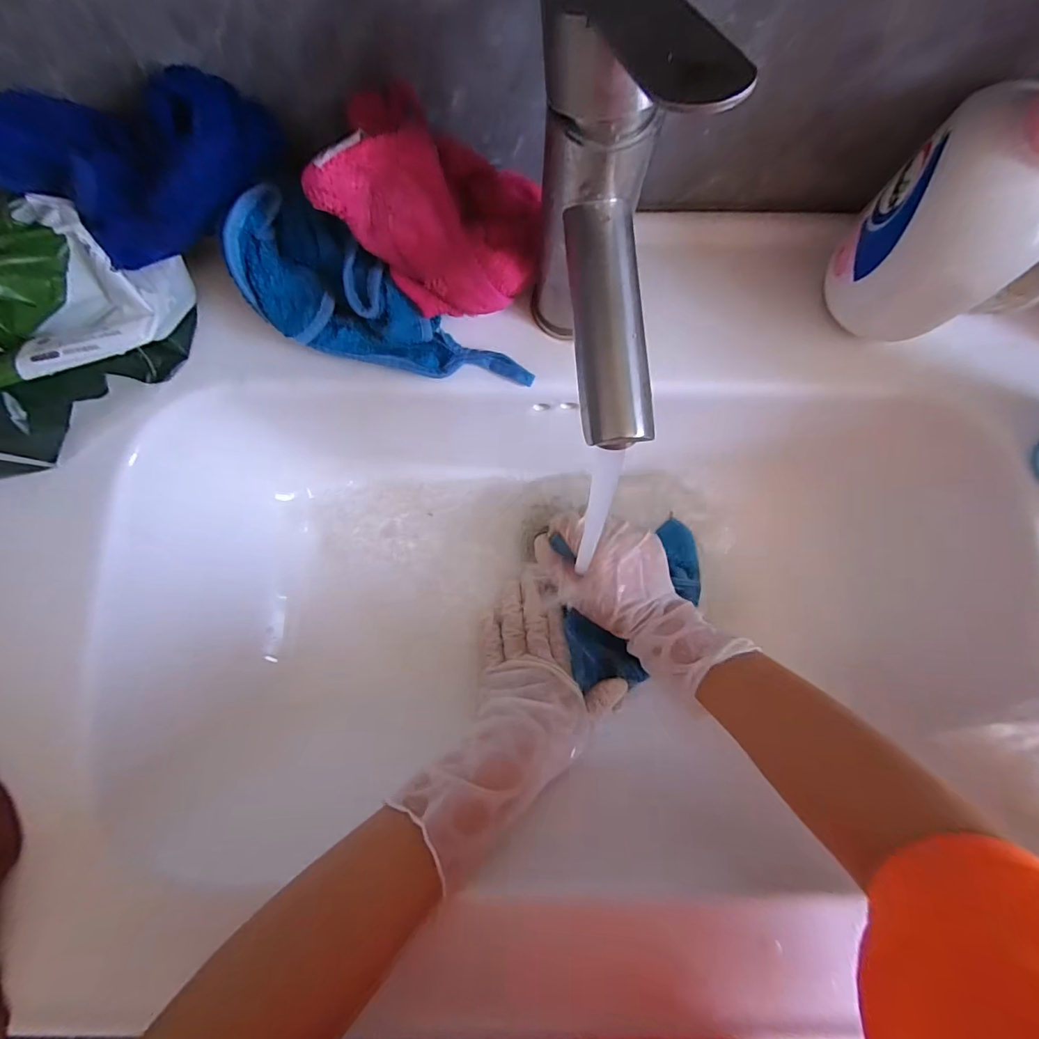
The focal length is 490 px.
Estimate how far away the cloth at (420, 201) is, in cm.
25.8
